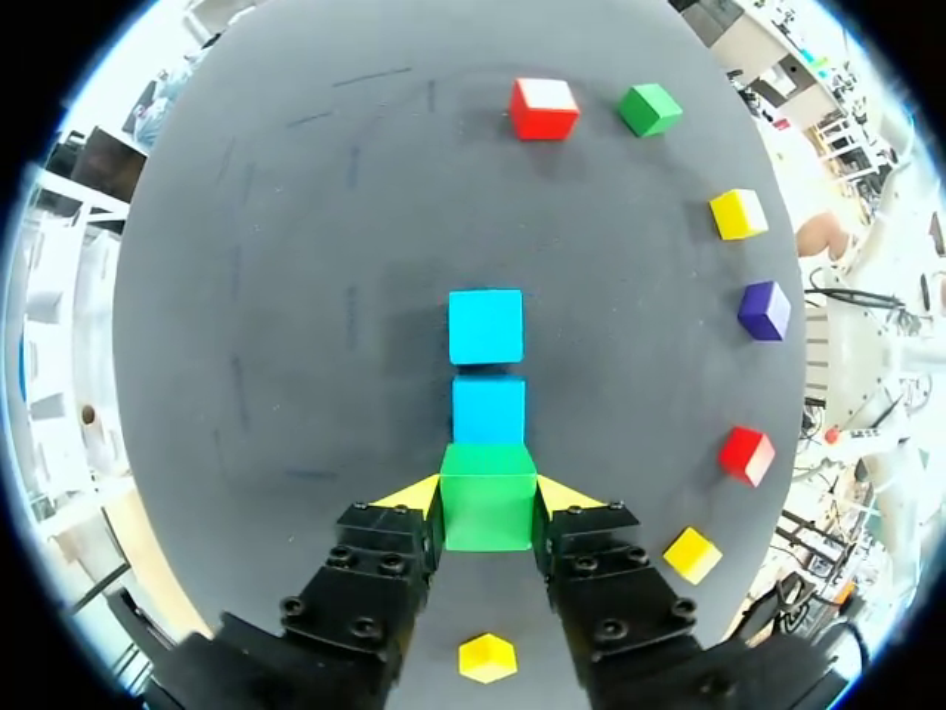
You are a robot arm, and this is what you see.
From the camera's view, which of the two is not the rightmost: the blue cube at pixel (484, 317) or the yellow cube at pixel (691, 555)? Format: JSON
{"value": "the blue cube"}
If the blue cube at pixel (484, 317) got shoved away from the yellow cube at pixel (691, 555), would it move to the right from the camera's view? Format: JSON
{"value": "no"}
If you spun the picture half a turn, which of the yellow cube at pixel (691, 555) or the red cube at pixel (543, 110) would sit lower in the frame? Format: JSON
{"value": "the red cube"}
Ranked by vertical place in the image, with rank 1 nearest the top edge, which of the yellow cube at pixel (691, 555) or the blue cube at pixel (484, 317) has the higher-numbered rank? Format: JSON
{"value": "the yellow cube"}
